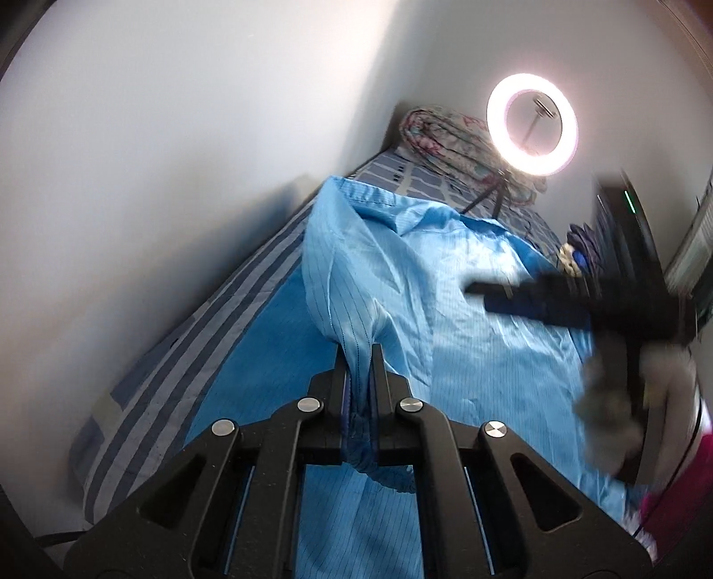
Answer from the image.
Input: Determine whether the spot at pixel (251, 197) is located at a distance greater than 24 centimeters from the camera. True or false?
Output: True.
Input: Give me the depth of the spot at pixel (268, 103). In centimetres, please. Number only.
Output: 24.6
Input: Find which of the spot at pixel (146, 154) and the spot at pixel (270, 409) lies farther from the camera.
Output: spot at pixel (270, 409)
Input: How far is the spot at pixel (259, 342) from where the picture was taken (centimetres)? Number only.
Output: 24.1
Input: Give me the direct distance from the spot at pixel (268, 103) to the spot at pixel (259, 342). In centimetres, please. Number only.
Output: 25.4
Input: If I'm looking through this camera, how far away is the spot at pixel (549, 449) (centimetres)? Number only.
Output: 23.3
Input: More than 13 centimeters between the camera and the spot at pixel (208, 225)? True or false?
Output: True.
